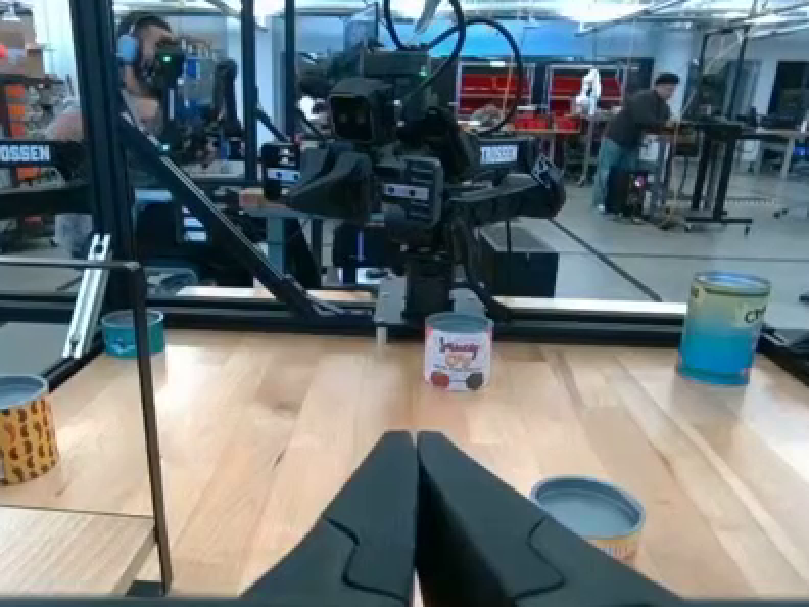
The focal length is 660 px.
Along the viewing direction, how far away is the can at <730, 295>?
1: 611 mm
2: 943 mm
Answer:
1: 611 mm
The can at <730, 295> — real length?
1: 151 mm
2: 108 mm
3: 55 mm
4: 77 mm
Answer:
2: 108 mm
